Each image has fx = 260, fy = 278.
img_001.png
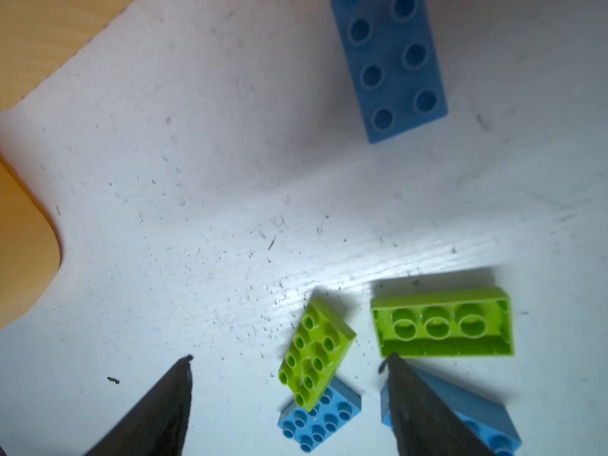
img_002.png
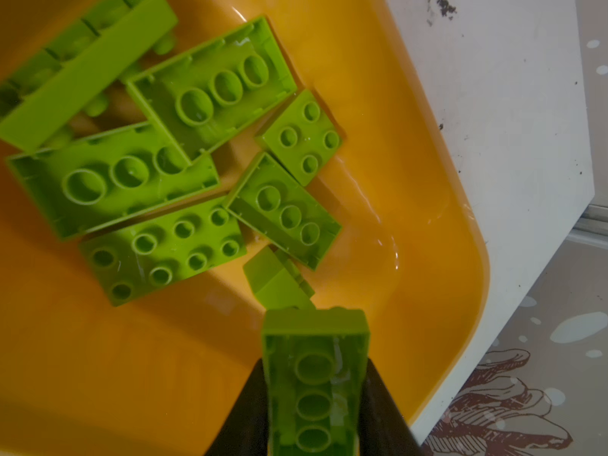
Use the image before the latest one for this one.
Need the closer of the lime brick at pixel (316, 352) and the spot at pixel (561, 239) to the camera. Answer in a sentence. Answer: Looking at the lime brick at pixel (316, 352) and the spot at pixel (561, 239), what sits nearer the lens is the spot at pixel (561, 239).
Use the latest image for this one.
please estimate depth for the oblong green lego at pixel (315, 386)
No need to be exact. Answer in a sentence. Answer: Looking through the camera, the oblong green lego at pixel (315, 386) is about 77 mm away.
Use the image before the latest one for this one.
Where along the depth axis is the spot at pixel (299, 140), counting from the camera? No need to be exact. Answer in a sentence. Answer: Looking through the camera, the spot at pixel (299, 140) is about 138 mm away.
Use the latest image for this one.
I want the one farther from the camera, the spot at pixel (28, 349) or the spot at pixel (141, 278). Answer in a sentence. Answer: As for the spot at pixel (28, 349) and the spot at pixel (141, 278), the farther away is the spot at pixel (141, 278).
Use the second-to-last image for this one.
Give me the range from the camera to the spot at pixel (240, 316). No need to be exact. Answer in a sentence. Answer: Measured from the camera, the spot at pixel (240, 316) is 187 mm away.
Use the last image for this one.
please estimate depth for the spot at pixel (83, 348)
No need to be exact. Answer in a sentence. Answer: The camera is separated from the spot at pixel (83, 348) by 103 mm.
